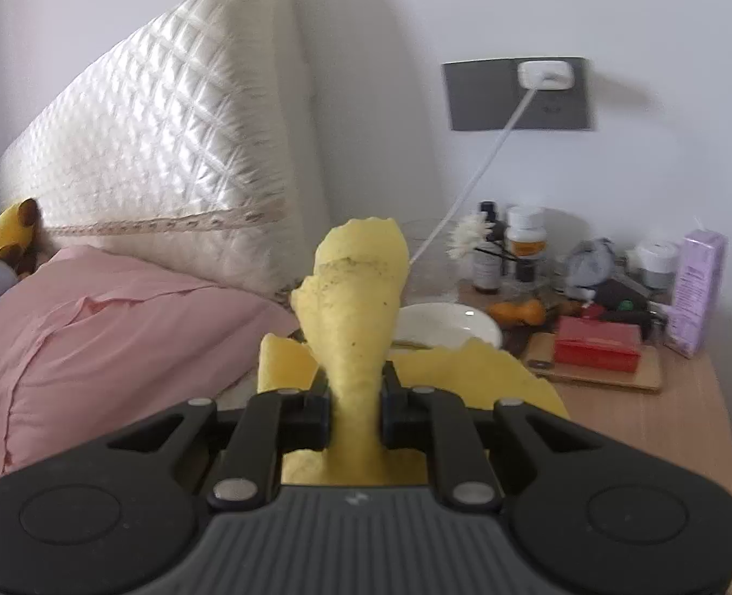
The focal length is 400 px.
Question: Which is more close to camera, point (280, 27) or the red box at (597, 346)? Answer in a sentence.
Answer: Of point (280, 27) and the red box at (597, 346), the camera is closer to the red box at (597, 346).

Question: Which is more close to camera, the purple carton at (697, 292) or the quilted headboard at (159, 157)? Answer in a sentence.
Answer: Of the purple carton at (697, 292) and the quilted headboard at (159, 157), the camera is closer to the purple carton.

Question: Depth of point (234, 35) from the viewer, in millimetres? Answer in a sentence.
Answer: The depth of point (234, 35) is 395 millimetres.

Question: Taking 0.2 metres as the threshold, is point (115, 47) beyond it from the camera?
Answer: Yes

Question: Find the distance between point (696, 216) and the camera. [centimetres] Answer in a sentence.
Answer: In this image, the depth of point (696, 216) is roughly 35.1 centimetres.

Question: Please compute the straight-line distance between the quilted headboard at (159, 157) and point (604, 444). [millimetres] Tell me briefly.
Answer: Straight-line distance, the quilted headboard at (159, 157) to point (604, 444): 607 millimetres.

